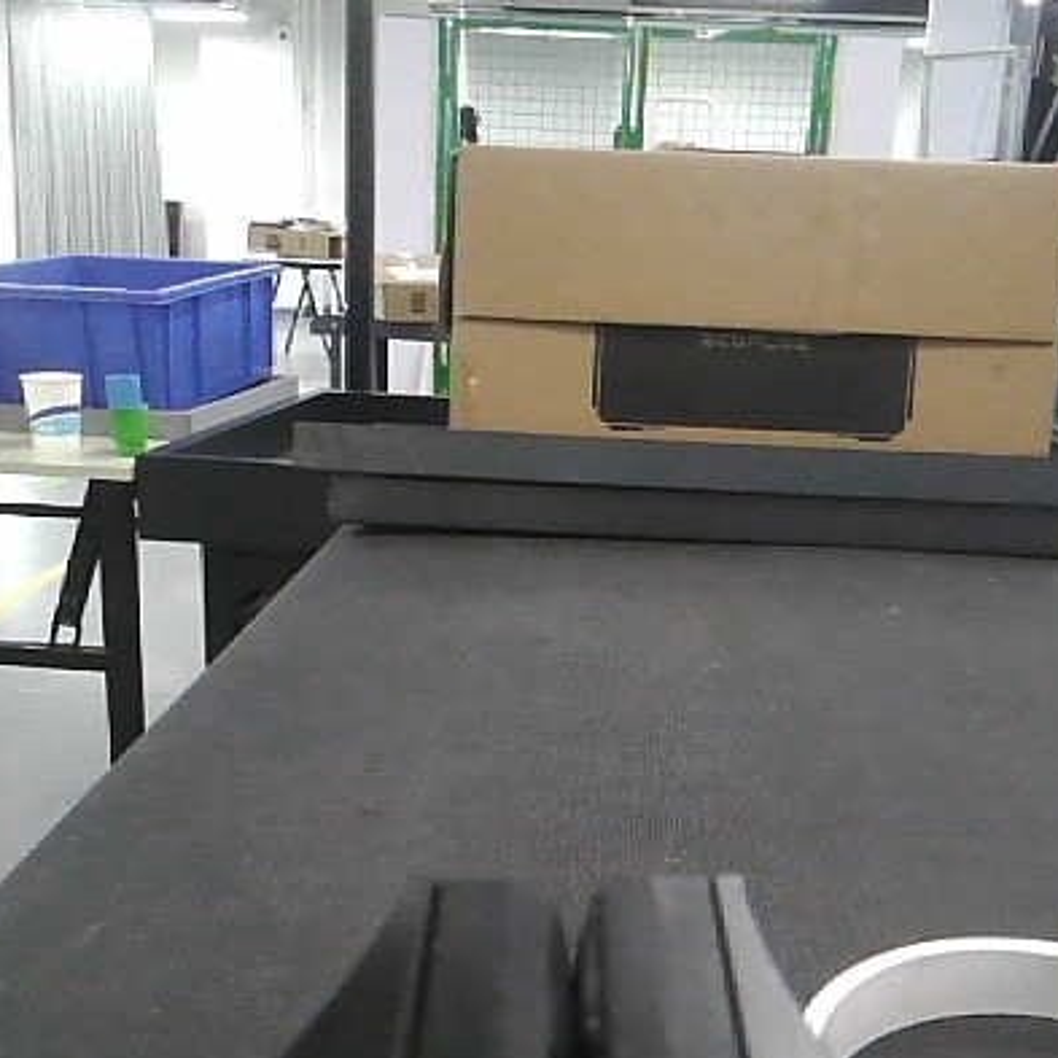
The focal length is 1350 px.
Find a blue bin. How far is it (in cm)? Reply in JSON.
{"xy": [187, 324], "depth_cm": 163.9}
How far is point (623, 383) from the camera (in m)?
1.029
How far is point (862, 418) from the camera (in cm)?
102.8
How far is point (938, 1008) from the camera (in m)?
0.420
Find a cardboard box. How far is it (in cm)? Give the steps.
Pixel: (725, 297)
Edge pixels: (755, 442), (767, 156)
Apparent size = √((767 − 755)² + (442 − 156)²) = 286 px
Physical size ≈ 21.0 cm
Depth = focal length × physical size ÷ apparent size = 1350 × 21.0 ÷ 286 = 99.1 cm
